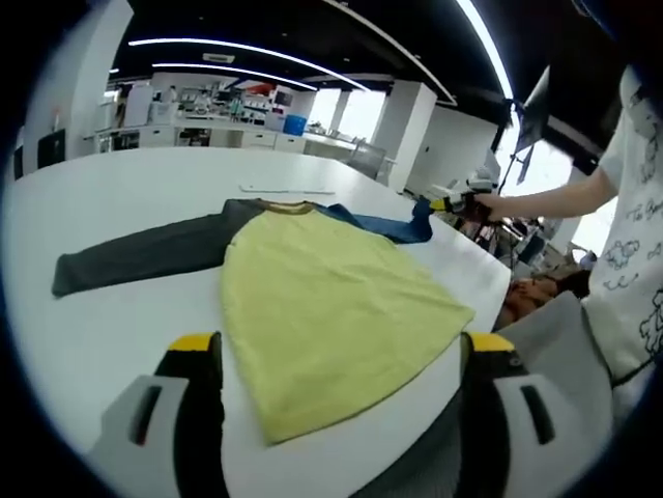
- i need the depth for the spot at (420,332)
- 0.274 m
- I want to know how far the spot at (356,111) is from the camera.
- 5.379 m
- How far is the spot at (418,114) from me, looking through this camera?
- 3.831 m
